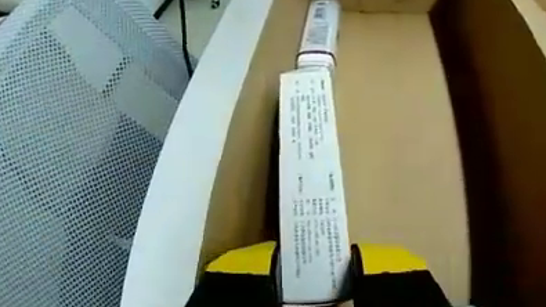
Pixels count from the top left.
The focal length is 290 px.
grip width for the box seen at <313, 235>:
0.027 meters.
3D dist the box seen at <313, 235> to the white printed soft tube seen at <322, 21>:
0.177 meters.
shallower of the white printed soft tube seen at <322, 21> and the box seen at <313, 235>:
The box.
